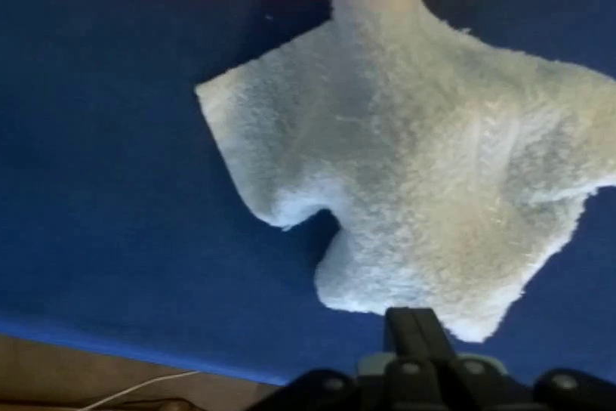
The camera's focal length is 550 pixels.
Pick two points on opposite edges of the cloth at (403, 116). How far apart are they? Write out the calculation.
Real size ≈ 15.0 cm
Endpoints: (318, 27), (543, 263)
Apparent size = √((543 − 318)² + (263 − 27)²) = 326 px
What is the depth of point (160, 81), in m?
0.264
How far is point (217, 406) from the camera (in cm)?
147.7
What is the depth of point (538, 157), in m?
0.210
